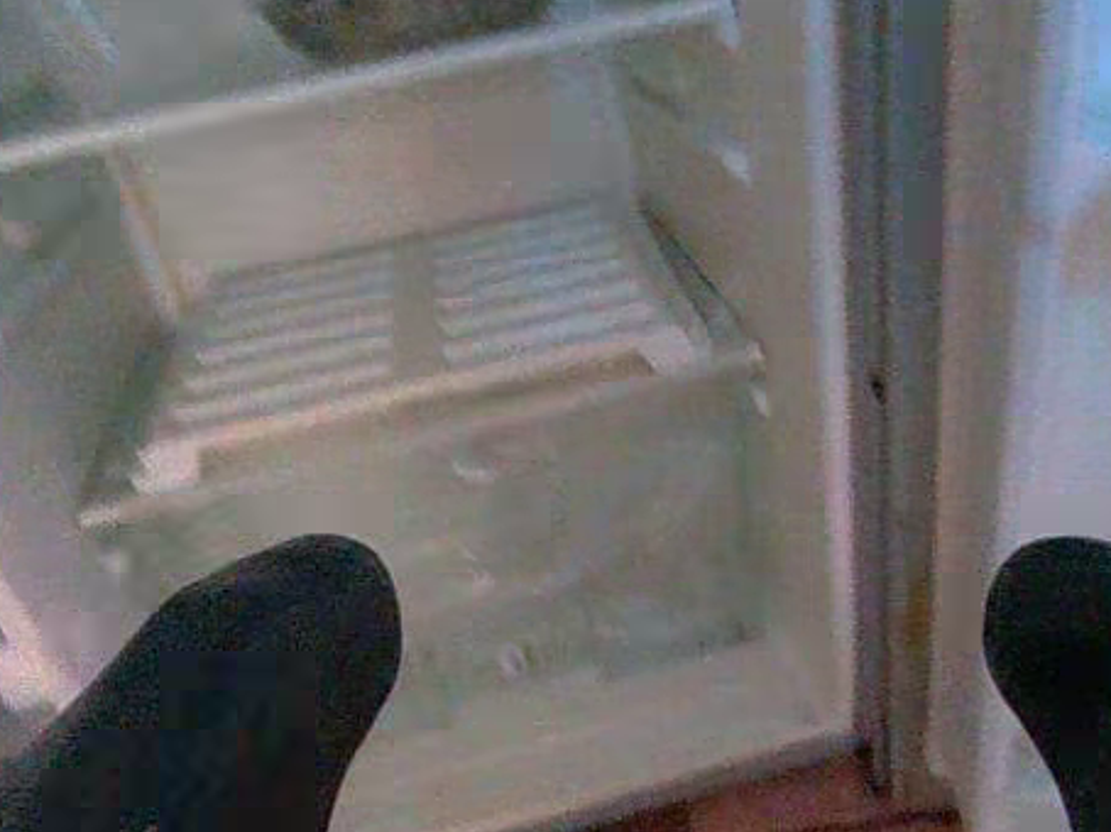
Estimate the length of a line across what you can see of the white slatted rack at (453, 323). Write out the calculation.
Real size ≈ 29.5 cm
Opposite edges: (160, 392), (670, 272)
Size in the image = √((670 − 160)² + (392 − 272)²) = 524 px
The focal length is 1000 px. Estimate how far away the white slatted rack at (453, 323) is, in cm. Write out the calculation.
Distance = focal length × real size ÷ size in the image = 1000 × 29.5 ÷ 524 = 56.3 cm
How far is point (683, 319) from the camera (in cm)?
52.7
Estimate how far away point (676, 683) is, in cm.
65.5
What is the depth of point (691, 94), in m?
0.539
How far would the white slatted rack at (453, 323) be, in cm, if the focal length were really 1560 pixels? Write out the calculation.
Distance = focal length × real size ÷ size in the image = 1560 × 29.5 ÷ 524 = 87.8 cm
